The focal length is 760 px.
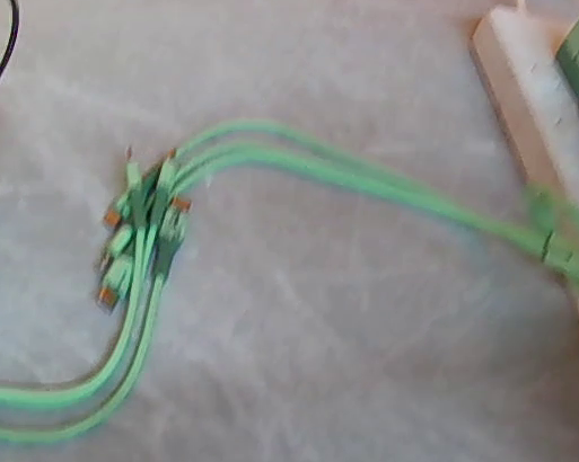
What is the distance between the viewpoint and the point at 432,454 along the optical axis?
10.93 inches

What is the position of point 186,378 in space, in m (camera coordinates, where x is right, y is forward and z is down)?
(-0.039, 0.275, 0.053)

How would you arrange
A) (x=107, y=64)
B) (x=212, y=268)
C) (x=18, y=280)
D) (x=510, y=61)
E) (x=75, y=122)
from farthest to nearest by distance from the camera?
(x=510, y=61) > (x=107, y=64) > (x=75, y=122) > (x=212, y=268) > (x=18, y=280)

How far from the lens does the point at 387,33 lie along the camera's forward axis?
0.428 m

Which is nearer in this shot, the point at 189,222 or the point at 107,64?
the point at 189,222

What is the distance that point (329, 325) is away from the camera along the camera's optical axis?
303 millimetres

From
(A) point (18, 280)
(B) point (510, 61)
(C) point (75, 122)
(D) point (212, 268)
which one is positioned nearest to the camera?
(A) point (18, 280)

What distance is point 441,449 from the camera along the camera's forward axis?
0.280 m

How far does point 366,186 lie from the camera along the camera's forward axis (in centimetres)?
35.1

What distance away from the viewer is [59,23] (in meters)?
0.371

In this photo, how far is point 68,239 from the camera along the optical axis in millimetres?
297

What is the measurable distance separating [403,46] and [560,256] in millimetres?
170

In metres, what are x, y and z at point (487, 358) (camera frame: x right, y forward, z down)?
(0.083, 0.310, 0.054)

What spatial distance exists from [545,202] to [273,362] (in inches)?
5.98

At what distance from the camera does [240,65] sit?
380mm

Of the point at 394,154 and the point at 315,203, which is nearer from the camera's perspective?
the point at 315,203

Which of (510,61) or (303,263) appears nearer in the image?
(303,263)

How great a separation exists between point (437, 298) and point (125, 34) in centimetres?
20.7

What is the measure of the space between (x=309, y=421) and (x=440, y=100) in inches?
8.06

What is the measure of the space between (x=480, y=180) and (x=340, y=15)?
0.133 metres

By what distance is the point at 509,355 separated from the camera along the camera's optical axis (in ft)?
1.031

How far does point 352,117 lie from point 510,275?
0.111 metres

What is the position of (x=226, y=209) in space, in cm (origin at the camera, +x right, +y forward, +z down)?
(-2.7, 32.5, -0.9)
